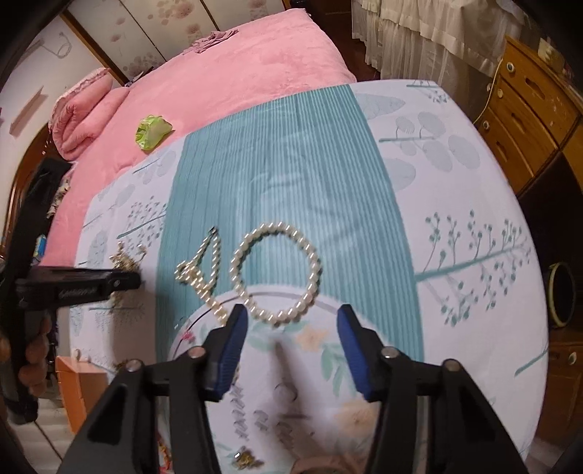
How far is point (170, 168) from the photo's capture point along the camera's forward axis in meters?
0.25

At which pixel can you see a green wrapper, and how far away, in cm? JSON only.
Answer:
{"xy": [153, 131], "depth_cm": 46.3}

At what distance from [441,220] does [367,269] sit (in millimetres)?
73

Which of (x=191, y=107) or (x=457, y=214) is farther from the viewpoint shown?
(x=191, y=107)

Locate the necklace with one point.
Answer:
[199, 284]

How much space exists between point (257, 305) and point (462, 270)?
15.7 cm

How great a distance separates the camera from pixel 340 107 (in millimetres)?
205

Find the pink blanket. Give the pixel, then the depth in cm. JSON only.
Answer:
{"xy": [237, 66], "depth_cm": 56.6}

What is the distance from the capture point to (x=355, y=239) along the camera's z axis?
0.519 ft

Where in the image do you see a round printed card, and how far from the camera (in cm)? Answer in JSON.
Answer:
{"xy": [292, 365], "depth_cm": 14.2}

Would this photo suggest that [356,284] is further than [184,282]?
No

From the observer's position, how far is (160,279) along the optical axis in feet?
0.64

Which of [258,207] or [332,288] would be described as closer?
[332,288]

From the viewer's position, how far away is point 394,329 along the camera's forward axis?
0.13 meters

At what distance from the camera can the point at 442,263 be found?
13.5 centimetres

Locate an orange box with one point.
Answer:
(77, 387)

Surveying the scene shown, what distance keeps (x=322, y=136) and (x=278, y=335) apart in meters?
0.18

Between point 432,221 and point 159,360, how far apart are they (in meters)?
0.27

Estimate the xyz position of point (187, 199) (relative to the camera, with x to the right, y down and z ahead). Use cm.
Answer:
(-11.4, -5.5, 21.7)

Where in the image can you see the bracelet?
(314, 255)

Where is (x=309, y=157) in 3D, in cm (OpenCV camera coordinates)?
(1.6, -8.6, 19.2)

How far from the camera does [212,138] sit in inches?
9.55

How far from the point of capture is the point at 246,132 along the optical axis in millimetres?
228
